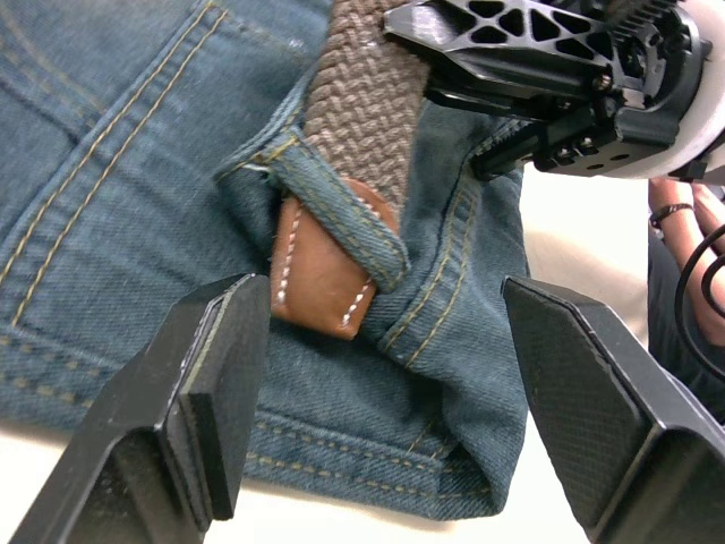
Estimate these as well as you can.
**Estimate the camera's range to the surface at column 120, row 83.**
approximately 13 centimeters

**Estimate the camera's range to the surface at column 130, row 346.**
approximately 10 centimeters

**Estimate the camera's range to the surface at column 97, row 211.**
approximately 11 centimeters

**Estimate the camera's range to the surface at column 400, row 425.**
approximately 13 centimeters

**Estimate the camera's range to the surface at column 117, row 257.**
approximately 11 centimeters

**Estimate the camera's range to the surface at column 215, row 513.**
approximately 7 centimeters

